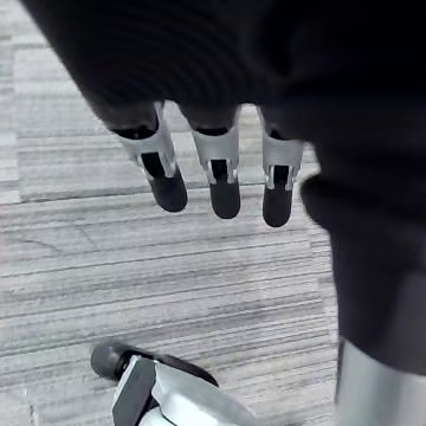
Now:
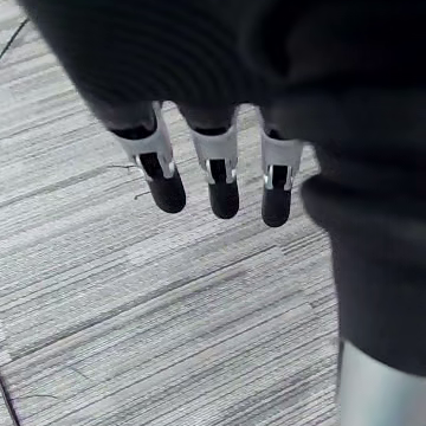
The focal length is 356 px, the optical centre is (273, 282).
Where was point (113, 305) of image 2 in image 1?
[130, 184]
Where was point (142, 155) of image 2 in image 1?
on the gripper
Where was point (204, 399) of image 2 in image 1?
[195, 294]
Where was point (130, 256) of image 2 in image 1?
hidden
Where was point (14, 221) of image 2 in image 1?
[50, 67]
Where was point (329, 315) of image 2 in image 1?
[324, 259]
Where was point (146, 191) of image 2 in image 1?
hidden
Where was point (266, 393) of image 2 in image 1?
[251, 306]
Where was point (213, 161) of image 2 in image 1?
on the gripper
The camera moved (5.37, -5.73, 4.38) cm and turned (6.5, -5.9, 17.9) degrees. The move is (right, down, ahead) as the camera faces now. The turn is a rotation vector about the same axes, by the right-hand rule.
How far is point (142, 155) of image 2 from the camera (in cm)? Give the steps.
Match in image 1: it moves with the camera, so can't triangulate
Estimated depth: about 14.0 cm
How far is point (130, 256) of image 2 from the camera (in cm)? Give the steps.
Match in image 1: hidden, so can't triangulate
Estimated depth: about 56.4 cm
